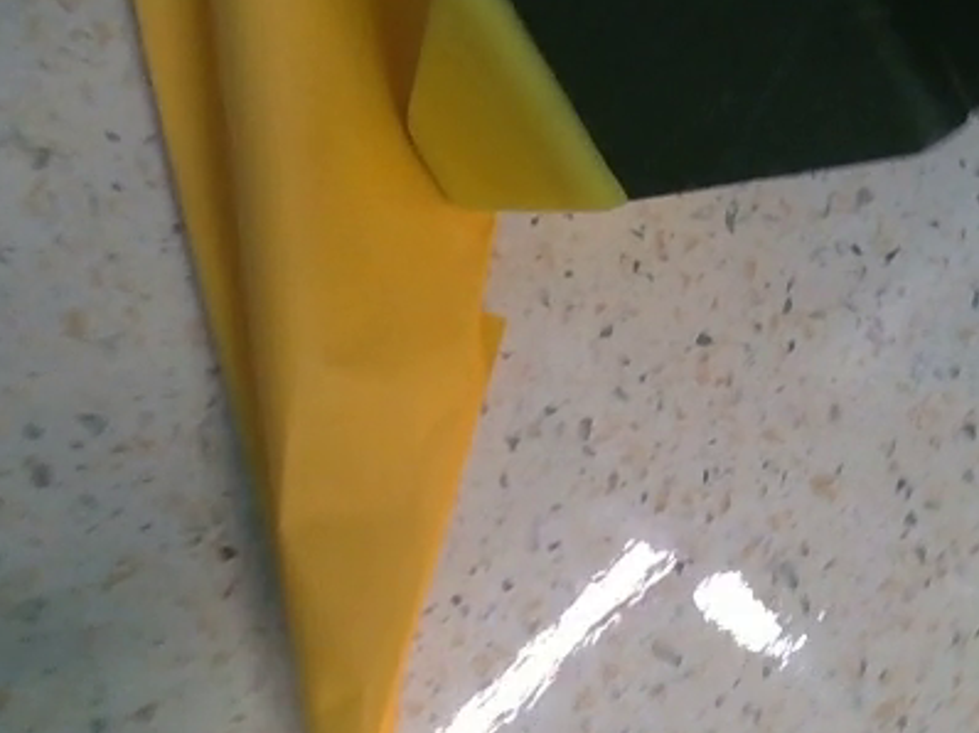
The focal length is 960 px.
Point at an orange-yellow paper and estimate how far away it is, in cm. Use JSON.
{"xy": [279, 23], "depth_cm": 13.0}
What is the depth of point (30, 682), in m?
0.132
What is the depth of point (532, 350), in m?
0.151
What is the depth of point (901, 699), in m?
0.176
